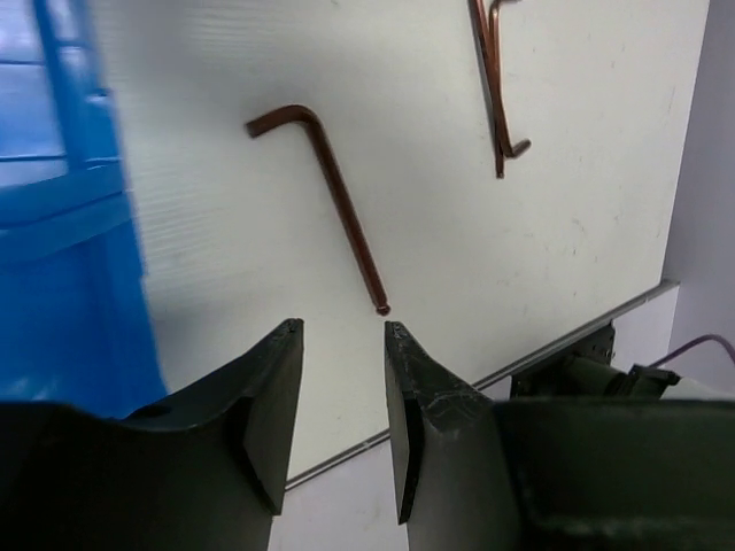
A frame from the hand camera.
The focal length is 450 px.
distance to point (641, 385) minus distance to point (249, 467): 0.366 m
camera range to point (596, 312): 0.577 m
point-to-point distance point (346, 84)–point (298, 114): 0.043 m
camera-to-point (577, 216) distance: 0.492 m
more distant: point (346, 84) or point (631, 336): Point (631, 336)
point (298, 114) distance from viewpoint: 0.283 m
point (577, 216) ↔ point (249, 467) distance: 0.493 m
Euclidean distance point (641, 385) to point (631, 336): 0.226 m
